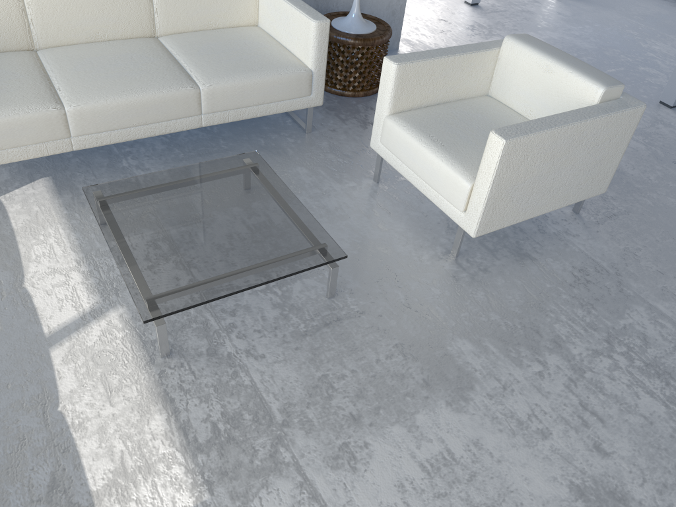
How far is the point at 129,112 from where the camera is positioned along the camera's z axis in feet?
8.17

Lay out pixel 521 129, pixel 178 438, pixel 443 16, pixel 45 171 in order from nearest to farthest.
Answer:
pixel 178 438, pixel 521 129, pixel 45 171, pixel 443 16

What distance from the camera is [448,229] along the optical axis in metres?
2.58

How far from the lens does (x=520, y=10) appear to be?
5079mm

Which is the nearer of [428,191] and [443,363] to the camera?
[443,363]

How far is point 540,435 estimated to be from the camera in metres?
1.82

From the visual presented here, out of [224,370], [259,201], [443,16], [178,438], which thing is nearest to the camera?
[178,438]

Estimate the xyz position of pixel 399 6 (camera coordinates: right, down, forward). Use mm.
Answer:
(408, -1652, 3912)

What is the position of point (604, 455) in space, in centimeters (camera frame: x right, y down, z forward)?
(81, 62, 179)

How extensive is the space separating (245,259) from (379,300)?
533mm

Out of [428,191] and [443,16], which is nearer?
[428,191]

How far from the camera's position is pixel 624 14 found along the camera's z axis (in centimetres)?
529

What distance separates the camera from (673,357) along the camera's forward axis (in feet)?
6.99

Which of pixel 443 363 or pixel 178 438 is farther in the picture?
pixel 443 363

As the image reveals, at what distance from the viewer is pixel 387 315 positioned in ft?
7.05

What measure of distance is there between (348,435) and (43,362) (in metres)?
0.99

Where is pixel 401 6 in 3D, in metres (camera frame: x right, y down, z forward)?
(0.43, -1.66, 3.92)

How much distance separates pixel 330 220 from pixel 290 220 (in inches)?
14.3

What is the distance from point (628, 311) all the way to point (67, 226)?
2.25 meters

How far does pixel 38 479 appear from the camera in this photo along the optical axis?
5.13ft

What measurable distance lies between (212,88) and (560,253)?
66.8 inches

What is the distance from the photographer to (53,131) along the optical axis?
2375 millimetres

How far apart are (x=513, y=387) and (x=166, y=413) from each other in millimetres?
1118
